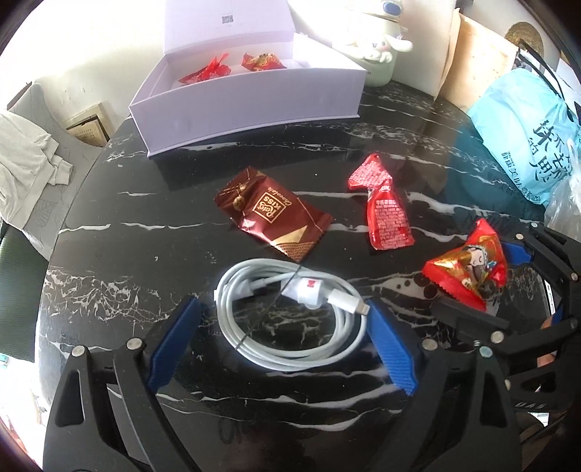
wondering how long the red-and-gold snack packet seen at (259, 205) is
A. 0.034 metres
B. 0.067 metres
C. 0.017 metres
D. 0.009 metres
B
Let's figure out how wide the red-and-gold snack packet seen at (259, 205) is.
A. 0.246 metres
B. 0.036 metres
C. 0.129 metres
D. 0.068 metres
B
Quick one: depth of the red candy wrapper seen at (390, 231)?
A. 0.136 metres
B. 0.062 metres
A
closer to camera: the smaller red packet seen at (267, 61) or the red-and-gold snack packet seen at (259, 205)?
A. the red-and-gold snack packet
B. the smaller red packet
A
